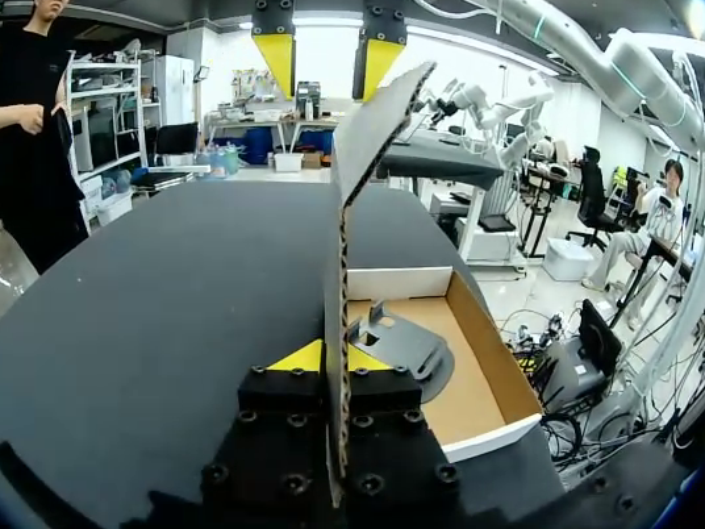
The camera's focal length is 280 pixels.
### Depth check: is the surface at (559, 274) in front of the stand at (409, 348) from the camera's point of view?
No

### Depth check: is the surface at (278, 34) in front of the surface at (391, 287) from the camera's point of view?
Yes

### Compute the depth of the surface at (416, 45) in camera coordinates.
346 cm

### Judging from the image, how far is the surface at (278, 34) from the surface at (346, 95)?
473 cm

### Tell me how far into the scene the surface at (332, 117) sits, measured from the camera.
406 cm

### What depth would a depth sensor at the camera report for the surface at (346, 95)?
399 cm

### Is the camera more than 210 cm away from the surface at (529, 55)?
Yes

